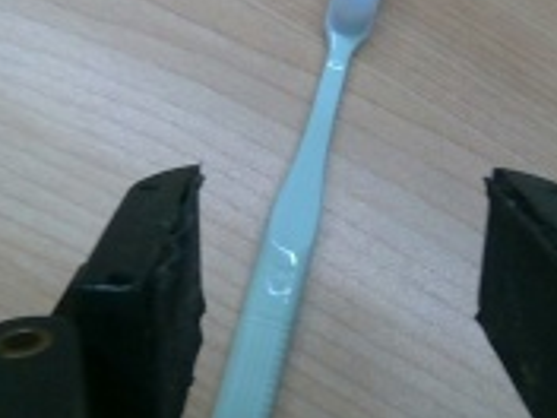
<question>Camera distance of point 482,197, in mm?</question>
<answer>Around 172 millimetres</answer>
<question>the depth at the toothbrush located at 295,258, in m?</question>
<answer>Around 0.166 metres</answer>
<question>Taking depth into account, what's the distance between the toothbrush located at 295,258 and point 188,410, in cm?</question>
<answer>Around 4.2 centimetres</answer>
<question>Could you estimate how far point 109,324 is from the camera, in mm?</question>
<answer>Around 73 millimetres</answer>
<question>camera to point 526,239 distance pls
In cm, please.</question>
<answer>Around 8.7 centimetres</answer>
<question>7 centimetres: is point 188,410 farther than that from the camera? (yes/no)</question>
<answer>Yes</answer>
